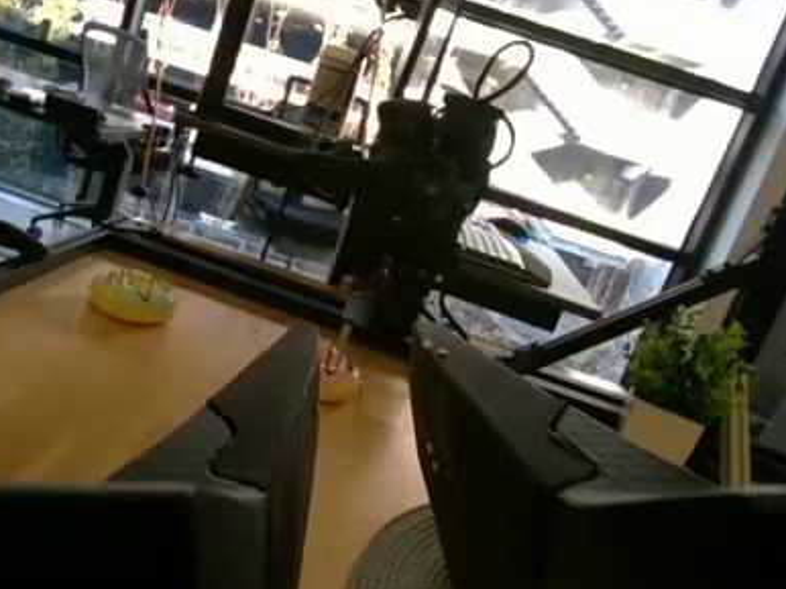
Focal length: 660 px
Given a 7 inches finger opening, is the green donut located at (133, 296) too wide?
no
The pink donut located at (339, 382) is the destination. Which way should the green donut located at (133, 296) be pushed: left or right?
right
